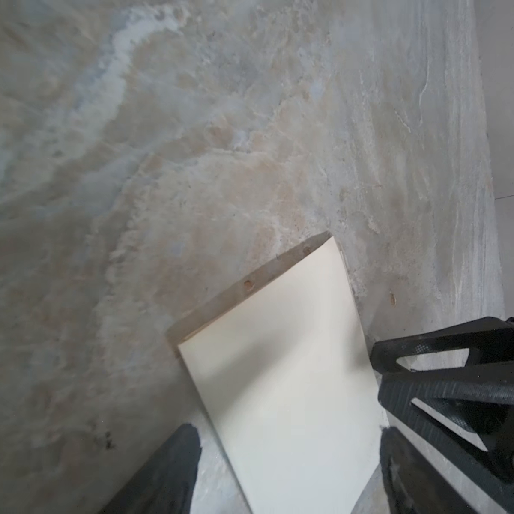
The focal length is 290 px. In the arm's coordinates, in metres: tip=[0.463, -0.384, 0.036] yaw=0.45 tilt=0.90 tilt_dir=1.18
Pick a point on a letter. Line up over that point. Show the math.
Letter: pixel (285, 378)
Spot straight below the gripper: (241, 417)
Offset right in the picture: about 0.023 m
Offset up in the picture: about 0.010 m
Picture right, in the arm's axes = (cos(yaw), sin(yaw)) = (cos(0.45), sin(0.45)) = (0.900, 0.435)
Picture up, in the arm's axes = (-sin(yaw), cos(yaw)) = (-0.435, 0.900)
Move = offset right * picture right + offset up * picture up = 0.023 * (0.900, 0.435) + 0.010 * (-0.435, 0.900) = (0.016, 0.019) m
New position = tip + move = (0.463, -0.384) + (0.016, 0.019) = (0.479, -0.365) m
Distance to move = sqrt(0.016^2 + 0.019^2) = 0.025 m
Lined up already (within 0.02 m)? 0.025 >= 0.02, so no
